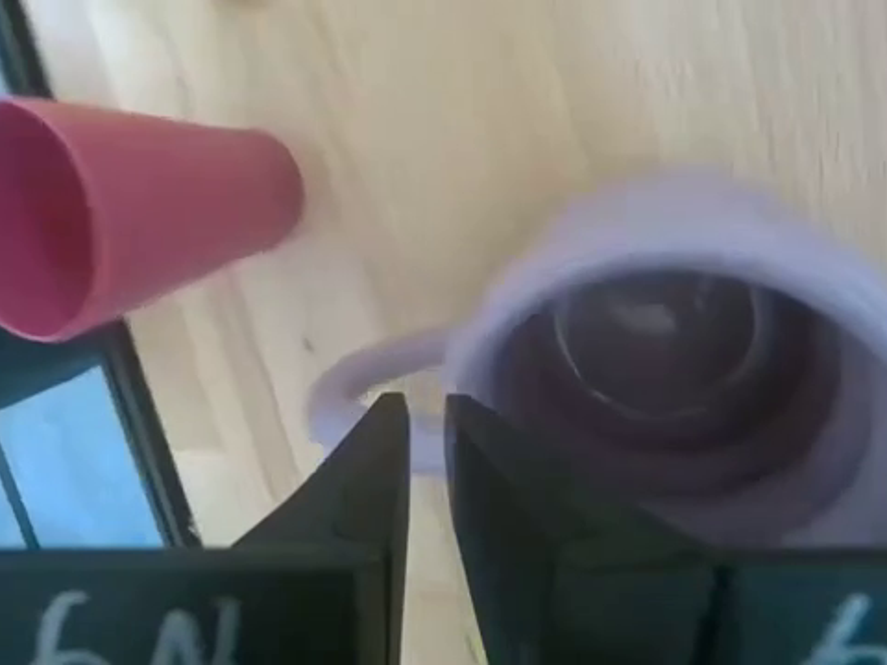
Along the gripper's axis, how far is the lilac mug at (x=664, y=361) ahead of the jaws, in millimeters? 86 mm
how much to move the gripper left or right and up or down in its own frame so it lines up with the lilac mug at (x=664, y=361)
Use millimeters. Right 88 mm / down 23 mm
